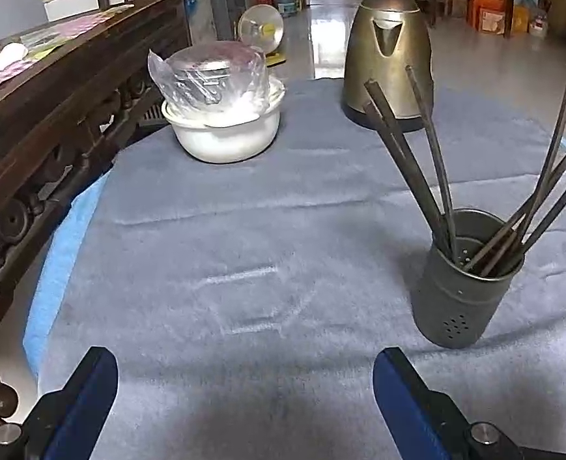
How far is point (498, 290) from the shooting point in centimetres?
27.4

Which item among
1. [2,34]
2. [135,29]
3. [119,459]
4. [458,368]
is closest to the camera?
[119,459]

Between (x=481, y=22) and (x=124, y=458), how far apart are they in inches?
169.87

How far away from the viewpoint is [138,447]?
27.6cm

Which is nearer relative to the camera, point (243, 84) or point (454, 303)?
point (454, 303)

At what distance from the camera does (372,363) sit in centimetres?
32.5

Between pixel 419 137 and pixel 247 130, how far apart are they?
0.896 ft

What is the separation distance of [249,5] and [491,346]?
11.985ft

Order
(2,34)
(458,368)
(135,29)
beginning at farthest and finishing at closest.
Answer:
(2,34) → (135,29) → (458,368)

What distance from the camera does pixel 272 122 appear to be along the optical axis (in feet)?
1.83

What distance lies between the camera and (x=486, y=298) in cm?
27.9

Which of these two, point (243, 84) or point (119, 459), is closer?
point (119, 459)

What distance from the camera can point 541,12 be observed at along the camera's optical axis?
127.73 inches

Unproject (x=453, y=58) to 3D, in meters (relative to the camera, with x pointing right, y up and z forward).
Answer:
(1.300, 1.281, 2.611)

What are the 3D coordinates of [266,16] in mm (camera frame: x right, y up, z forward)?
(-76, 1371, 2312)

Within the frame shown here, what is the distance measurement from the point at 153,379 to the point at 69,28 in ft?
2.37

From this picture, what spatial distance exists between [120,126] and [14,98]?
11.30 inches

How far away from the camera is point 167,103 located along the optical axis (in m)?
0.55

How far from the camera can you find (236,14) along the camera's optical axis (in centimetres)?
285.6

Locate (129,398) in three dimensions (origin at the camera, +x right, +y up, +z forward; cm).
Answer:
(-13.1, -14.7, 30.9)

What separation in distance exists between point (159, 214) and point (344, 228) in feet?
0.76

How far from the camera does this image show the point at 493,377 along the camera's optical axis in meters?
0.30

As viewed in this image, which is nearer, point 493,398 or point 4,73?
point 493,398
